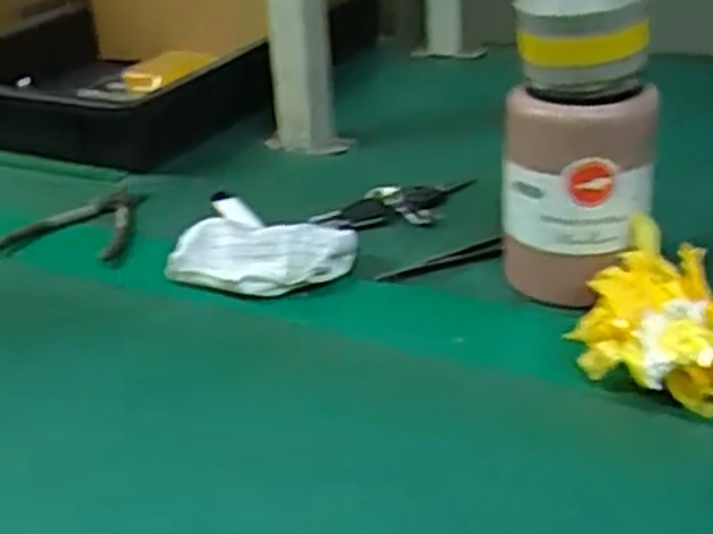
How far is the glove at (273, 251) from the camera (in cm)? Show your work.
Opposite edges: (183, 233), (344, 277)
Real span ~ 12.5 cm
Apparent span = sqrt((344 - 183)**2 + (277 - 233)**2) = 167 px
Focal length ~ 890 px
Depth = focal length * real span / apparent span = 890 * 12.5 / 167 = 66.6 cm
